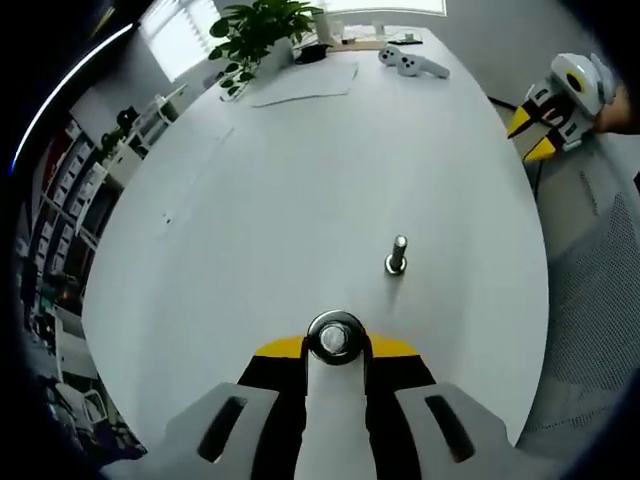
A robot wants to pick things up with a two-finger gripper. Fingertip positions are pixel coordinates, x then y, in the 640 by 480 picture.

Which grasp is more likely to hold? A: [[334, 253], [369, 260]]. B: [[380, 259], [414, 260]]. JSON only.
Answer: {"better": "B", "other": "misses"}

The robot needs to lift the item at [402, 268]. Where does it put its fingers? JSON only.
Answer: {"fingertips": [[379, 251], [415, 259]]}

